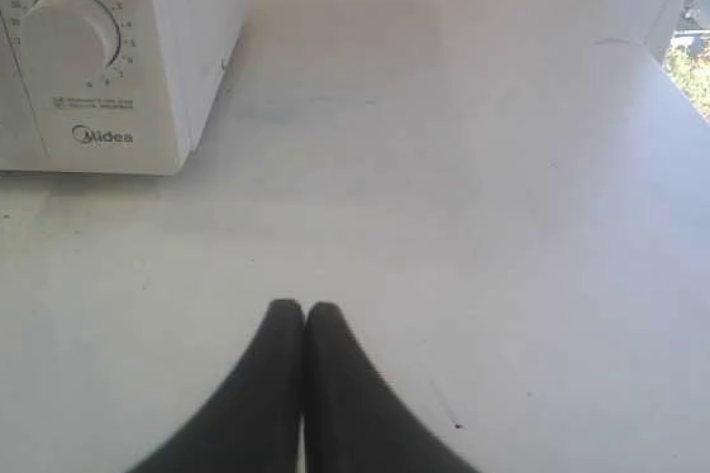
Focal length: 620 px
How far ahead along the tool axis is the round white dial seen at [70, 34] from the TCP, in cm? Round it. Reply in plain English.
Counting only the direction the gripper points, the round white dial seen at [70, 34] is ahead of the jaw tips by 23 cm.
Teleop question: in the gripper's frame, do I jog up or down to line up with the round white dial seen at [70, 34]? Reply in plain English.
For pointing at the round white dial seen at [70, 34], the required vertical shift in the gripper's frame is up.
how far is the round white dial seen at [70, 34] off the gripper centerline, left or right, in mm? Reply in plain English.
The horizontal offset in the image from the tool tip to the round white dial seen at [70, 34] is 116 mm to the left.
